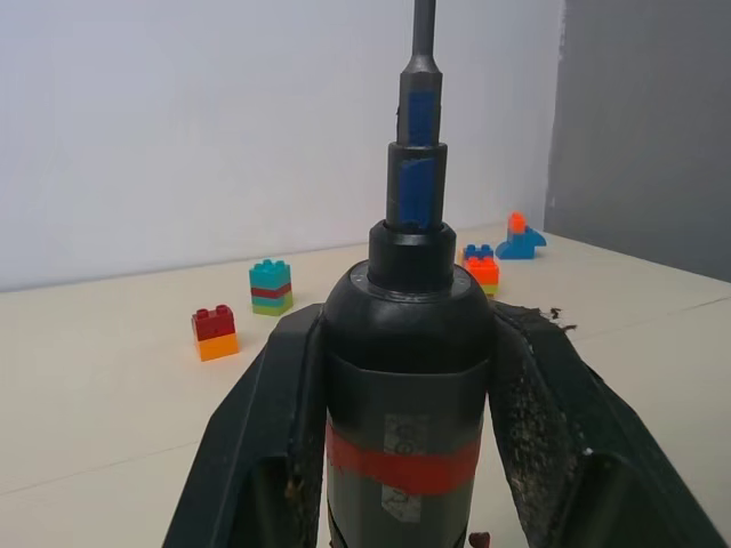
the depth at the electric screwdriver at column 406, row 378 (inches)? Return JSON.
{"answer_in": 3.1}

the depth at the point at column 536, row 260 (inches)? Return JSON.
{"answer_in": 25.4}

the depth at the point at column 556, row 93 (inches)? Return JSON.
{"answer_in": 33.4}

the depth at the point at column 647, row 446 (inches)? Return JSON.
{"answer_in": 2.4}

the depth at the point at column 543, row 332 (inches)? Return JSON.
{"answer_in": 3.0}

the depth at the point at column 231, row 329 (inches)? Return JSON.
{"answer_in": 14.7}

